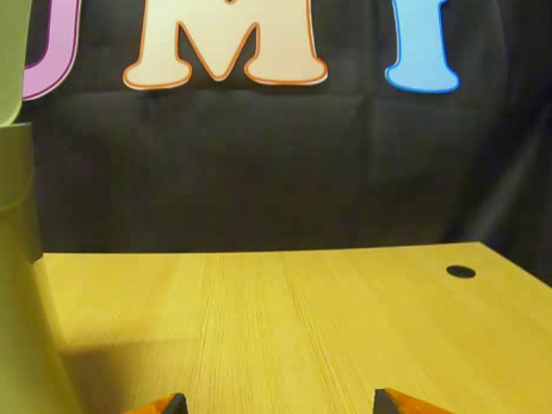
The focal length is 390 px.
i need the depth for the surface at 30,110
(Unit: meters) 0.594 m
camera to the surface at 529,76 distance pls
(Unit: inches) 25.3 in
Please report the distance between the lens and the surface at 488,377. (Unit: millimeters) 333 mm
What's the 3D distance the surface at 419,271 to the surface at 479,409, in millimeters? 347 mm
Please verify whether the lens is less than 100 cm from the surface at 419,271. yes
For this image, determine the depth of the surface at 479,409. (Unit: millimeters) 285 mm
